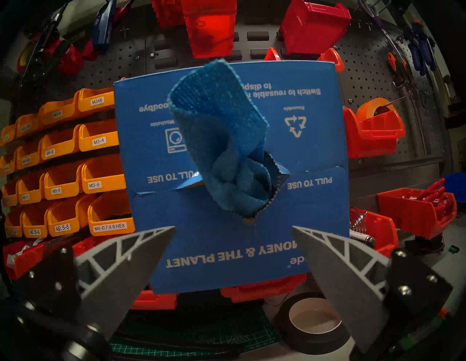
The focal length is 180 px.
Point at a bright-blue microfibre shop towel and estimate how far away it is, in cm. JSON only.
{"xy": [222, 141], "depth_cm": 9.1}
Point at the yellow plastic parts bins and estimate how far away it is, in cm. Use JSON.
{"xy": [98, 135], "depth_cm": 28.2}
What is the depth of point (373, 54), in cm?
40.0
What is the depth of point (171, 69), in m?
0.36
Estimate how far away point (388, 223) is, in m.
0.22
